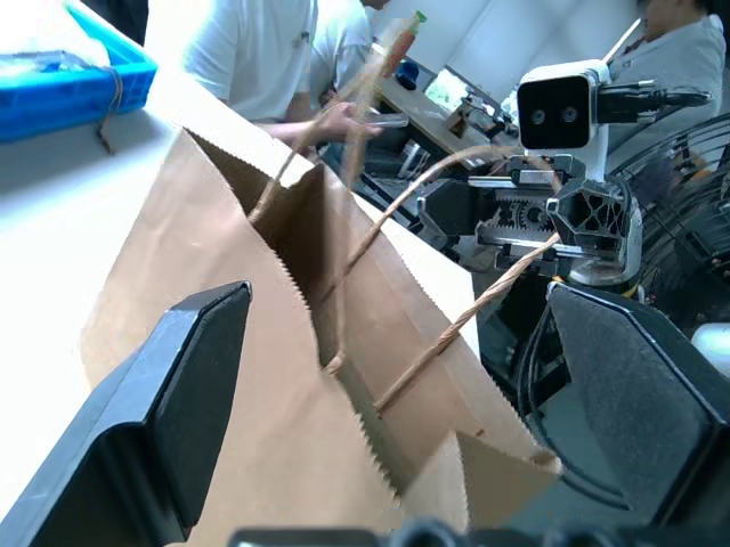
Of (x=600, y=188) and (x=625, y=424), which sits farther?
(x=600, y=188)

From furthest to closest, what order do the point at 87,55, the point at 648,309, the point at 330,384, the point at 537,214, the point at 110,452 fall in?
the point at 87,55
the point at 537,214
the point at 330,384
the point at 648,309
the point at 110,452

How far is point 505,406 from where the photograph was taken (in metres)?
0.162

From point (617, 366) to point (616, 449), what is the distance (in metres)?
0.015

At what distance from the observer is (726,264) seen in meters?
0.575

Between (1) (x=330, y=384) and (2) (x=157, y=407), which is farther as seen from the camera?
(1) (x=330, y=384)

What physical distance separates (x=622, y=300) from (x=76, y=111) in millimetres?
457

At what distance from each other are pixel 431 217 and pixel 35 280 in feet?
0.808

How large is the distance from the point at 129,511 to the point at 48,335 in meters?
0.246

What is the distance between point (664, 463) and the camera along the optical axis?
66 mm

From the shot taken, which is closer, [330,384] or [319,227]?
[330,384]

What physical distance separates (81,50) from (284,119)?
2.022 ft

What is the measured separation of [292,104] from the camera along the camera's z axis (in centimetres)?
100.0

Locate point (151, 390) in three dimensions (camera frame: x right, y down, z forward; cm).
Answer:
(-3.0, 1.7, 6.3)

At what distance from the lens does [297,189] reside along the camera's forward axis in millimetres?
239

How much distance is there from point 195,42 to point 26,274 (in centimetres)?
65.6

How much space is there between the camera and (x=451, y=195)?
0.709 feet

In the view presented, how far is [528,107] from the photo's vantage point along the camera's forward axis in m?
0.255

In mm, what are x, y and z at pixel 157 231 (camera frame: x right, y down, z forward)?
(-94, -19, 205)

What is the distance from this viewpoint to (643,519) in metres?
0.071

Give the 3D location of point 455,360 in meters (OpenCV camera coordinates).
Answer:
(0.036, 0.035, 0.178)

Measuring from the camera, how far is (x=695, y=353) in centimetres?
6.9

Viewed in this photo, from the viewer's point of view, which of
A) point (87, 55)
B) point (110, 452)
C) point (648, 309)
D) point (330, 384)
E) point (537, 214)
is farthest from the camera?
point (87, 55)
